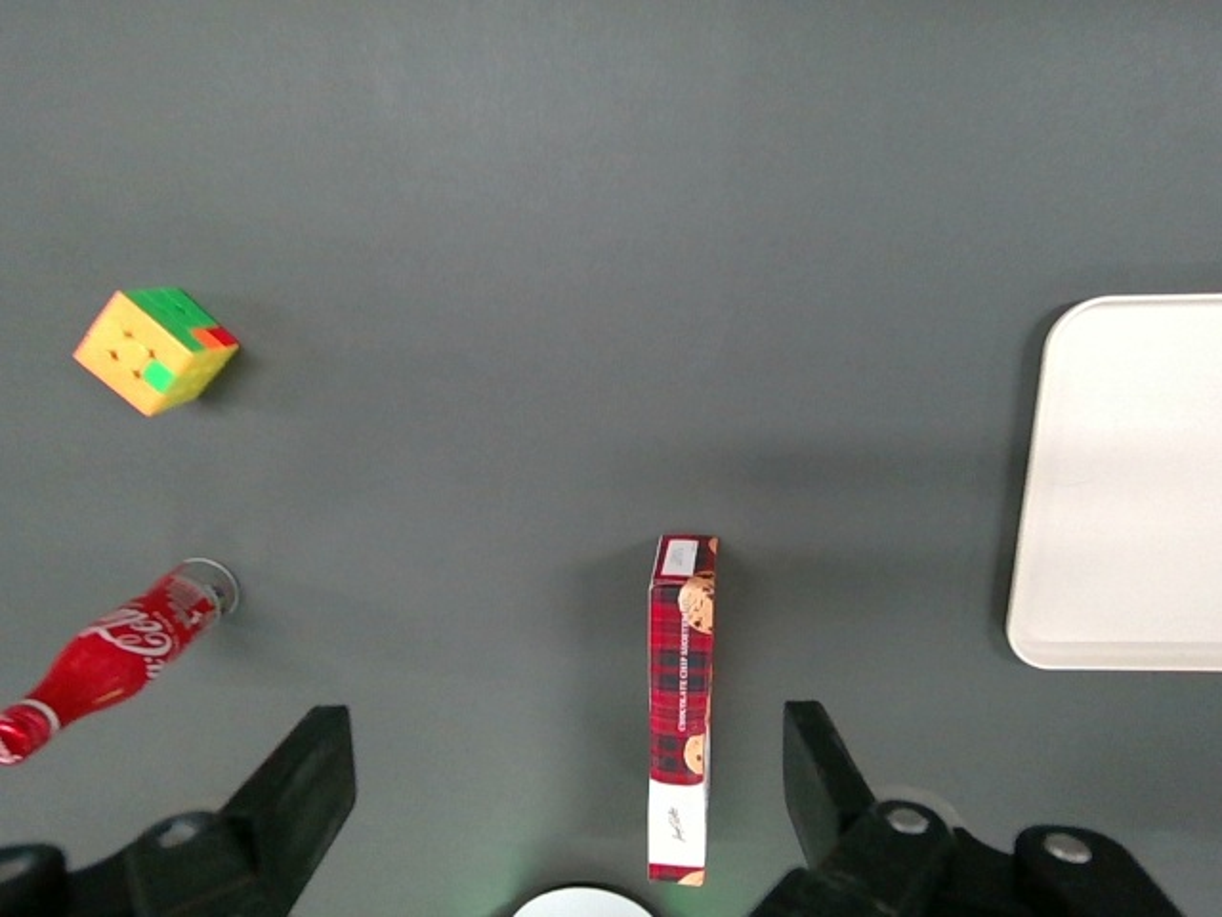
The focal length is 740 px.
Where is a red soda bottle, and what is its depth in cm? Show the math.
Position in the image: (107, 660)
Endpoints: (86, 627), (134, 693)
Apparent size = sqrt((134 - 86)^2 + (693 - 627)^2) = 82 px
True size ≈ 5.1 cm
Distance from the camera = focal length * true size / apparent size = 740 * 5.1 / 82 = 46.0 cm
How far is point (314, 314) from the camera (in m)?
0.501
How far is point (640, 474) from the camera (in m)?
0.523
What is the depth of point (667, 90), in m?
0.449
